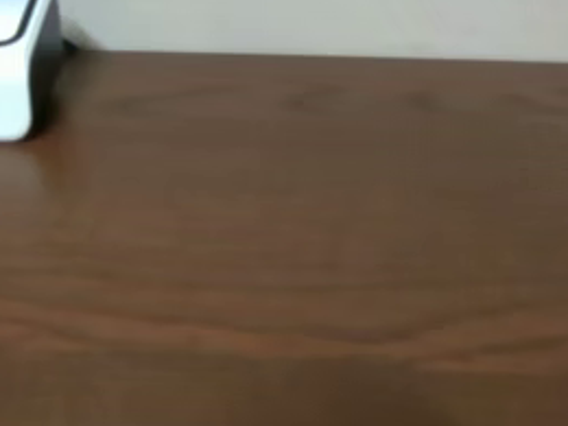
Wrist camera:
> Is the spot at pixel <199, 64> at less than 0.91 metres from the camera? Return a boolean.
true
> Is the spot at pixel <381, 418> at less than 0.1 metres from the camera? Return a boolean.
false
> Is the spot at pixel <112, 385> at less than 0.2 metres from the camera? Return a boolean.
false
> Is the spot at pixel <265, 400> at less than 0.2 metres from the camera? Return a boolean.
false
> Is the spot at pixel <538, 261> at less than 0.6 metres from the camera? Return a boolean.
true
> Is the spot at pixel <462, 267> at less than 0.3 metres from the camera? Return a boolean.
false
